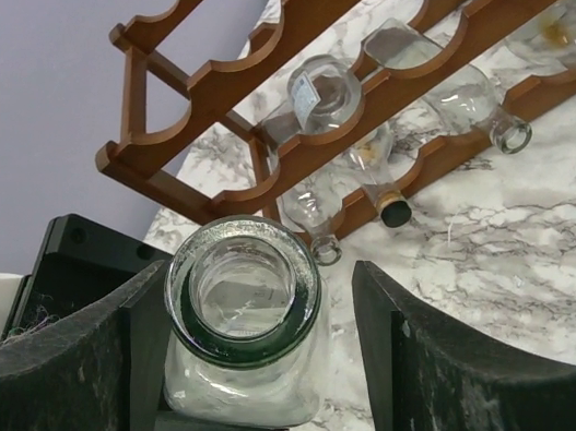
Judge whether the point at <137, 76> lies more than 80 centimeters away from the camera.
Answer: nope
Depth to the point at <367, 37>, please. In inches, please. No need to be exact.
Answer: 23 inches
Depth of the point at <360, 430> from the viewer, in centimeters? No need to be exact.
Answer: 44 centimeters
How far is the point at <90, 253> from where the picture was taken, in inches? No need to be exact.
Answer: 9 inches
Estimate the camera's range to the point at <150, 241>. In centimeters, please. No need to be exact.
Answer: 81 centimeters
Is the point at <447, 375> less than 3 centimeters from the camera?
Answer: nope
